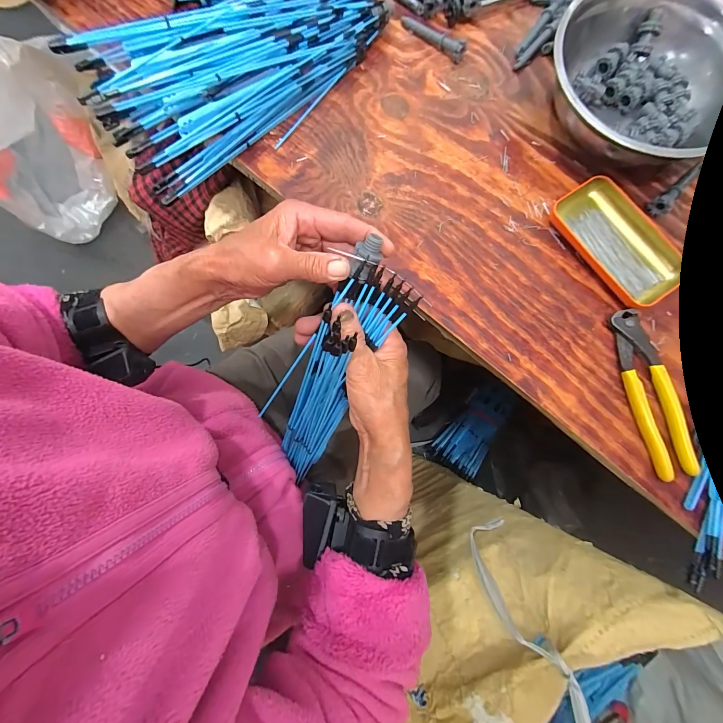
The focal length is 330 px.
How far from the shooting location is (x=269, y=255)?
0.25m

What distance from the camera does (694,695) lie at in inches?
17.11

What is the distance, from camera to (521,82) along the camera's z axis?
16.79 inches

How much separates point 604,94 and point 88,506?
2.092 feet

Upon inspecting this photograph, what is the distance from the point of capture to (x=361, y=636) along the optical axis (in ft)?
0.81

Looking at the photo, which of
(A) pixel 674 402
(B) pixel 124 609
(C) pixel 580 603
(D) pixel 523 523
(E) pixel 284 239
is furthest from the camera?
(D) pixel 523 523

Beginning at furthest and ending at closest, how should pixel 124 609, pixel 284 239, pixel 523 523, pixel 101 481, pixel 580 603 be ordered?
pixel 523 523 → pixel 580 603 → pixel 284 239 → pixel 101 481 → pixel 124 609

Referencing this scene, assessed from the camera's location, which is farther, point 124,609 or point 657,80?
point 657,80

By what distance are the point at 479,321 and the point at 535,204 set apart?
0.529ft

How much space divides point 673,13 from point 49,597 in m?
0.74

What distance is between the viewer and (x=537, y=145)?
1.328 ft

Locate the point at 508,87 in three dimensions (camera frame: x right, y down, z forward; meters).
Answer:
(0.186, -0.348, 0.424)

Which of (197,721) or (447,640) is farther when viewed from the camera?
(447,640)

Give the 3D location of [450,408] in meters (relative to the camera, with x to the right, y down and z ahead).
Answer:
(0.276, 0.144, 1.032)

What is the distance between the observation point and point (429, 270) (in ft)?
1.20

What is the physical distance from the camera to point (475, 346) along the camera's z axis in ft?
1.15

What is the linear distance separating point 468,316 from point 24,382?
0.36 metres

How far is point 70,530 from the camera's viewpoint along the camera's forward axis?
164mm

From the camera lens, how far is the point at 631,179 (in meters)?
0.39

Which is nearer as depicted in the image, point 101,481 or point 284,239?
point 101,481

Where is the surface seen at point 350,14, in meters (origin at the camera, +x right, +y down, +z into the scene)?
(-0.013, -0.414, 0.398)

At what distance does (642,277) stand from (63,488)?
20.68 inches

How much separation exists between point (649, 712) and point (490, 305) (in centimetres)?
61.3
